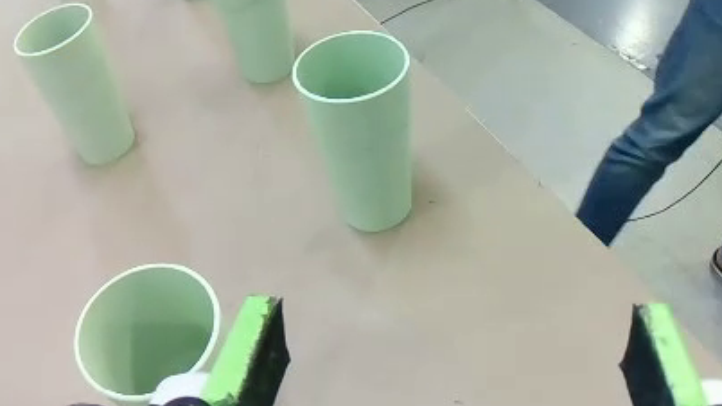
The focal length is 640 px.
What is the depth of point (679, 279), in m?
1.523
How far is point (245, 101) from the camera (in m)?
0.722
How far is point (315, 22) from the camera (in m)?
0.829
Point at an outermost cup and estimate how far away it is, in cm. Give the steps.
Position in the image: (349, 65)
Endpoints: (350, 33), (354, 227)
Size in pixels = sqrt((354 - 350)**2 + (227 - 33)**2) = 194 px
True size ~ 17.0 cm
Depth = focal length * true size / size in pixels = 640 * 17.0 / 194 = 56.1 cm
